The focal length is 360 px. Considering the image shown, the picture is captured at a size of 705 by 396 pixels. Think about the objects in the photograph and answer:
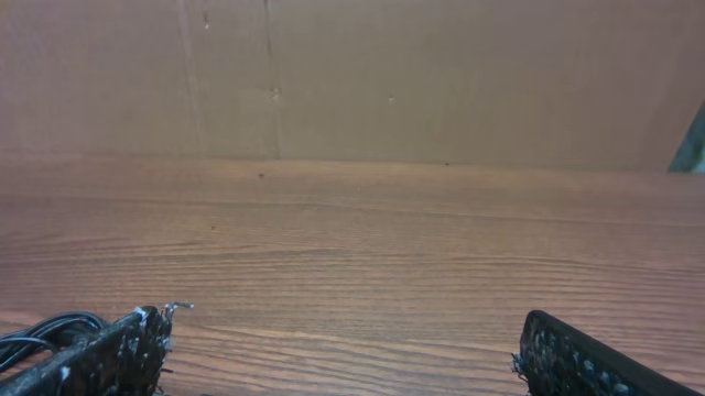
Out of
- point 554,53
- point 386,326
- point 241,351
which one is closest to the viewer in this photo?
point 241,351

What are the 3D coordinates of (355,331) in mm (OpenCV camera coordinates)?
(5, 120, 315)

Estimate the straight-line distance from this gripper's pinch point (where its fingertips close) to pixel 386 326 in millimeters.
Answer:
243

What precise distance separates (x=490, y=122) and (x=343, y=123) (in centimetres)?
24.8

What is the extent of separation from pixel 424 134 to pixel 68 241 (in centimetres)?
53.1

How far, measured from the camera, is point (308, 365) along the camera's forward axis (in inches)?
11.25

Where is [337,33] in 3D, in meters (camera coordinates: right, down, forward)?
(-0.018, -0.252, 0.550)

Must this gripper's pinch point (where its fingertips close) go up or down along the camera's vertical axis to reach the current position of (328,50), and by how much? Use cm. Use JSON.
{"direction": "up", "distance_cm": 26.6}

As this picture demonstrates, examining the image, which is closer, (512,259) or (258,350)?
(258,350)

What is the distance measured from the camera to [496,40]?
1.760ft

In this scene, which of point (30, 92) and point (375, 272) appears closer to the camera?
point (375, 272)

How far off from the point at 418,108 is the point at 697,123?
44.7cm

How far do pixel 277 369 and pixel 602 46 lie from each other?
0.616m

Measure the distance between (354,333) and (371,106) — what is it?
1.297 feet

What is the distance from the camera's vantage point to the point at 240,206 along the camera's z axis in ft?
1.664

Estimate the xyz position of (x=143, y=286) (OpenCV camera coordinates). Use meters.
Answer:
(-0.211, 0.093, 0.364)

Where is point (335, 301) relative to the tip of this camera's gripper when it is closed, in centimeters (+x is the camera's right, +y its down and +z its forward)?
(-1.3, 6.8, 25.2)

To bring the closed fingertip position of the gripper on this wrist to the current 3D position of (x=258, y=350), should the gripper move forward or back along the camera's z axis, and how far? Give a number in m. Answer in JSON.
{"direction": "forward", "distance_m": 0.203}

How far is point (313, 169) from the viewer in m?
0.611

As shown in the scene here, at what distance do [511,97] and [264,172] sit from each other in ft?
1.388

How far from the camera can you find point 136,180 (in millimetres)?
578

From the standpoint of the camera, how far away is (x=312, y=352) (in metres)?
0.297

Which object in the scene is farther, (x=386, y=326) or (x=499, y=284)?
(x=499, y=284)

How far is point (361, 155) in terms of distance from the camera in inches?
25.24

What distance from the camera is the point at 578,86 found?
55.7 centimetres

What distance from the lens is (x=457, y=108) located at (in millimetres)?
589

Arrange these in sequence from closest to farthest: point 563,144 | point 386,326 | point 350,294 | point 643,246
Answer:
point 386,326 < point 350,294 < point 643,246 < point 563,144
